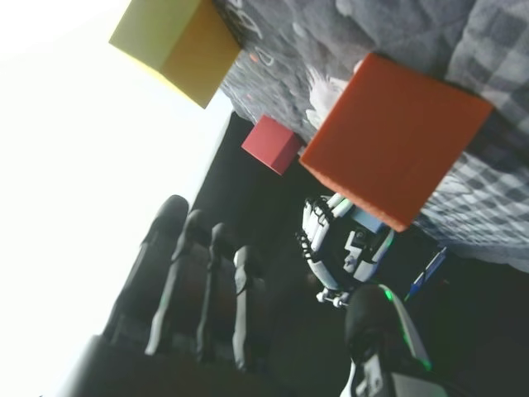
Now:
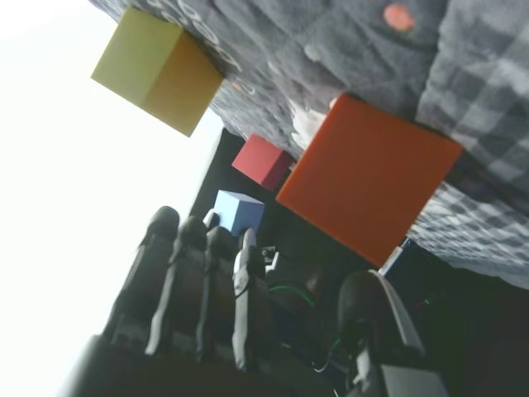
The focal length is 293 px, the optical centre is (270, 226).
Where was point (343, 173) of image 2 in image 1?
[368, 132]
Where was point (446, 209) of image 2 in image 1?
[463, 186]
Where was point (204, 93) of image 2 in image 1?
[221, 63]
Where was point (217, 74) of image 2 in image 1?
[235, 43]
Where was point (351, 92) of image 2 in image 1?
[380, 50]
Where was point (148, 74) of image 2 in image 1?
[168, 38]
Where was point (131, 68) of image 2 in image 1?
[150, 32]
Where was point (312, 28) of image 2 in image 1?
out of view
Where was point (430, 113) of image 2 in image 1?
[462, 68]
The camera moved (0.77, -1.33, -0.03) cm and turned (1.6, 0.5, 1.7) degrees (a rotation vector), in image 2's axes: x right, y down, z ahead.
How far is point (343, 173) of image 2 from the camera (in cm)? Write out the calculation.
In image 1: (368, 132)
Lens distortion: small
Without the rotation = (368, 132) rotated by (-1.6, -0.5, -1.7) degrees = (362, 138)
Parallax in y = 138 - 173 = -35 px
Pixels from centre = 138 - 226 = -88 px
Depth = (focal length × move down - pixels from centre × move ahead) / parallax = (293 × (-1.33) - (-88) × (-0.03)) / (-35) = (-389.69 - 2.64) / (-35) = -392.33 / (-35) = 11.2 cm
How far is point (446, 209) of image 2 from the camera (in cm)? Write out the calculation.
In image 1: (463, 186)
Lens distortion: too large to triangulate
Depth by eye ≈ 17.7 cm
